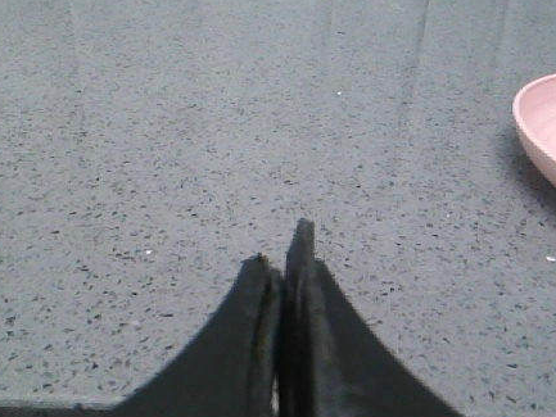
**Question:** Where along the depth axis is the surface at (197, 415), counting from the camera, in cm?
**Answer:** Close to 6.8 cm.

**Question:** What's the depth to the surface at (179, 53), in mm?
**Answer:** Around 430 mm.

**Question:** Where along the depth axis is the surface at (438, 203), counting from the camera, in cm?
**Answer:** About 27.6 cm.

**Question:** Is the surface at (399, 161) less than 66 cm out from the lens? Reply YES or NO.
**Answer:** YES.

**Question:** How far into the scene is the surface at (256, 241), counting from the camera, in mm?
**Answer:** The surface at (256, 241) sits about 245 mm away.

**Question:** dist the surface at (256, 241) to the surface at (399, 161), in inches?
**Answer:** Looks like 4.0 in.

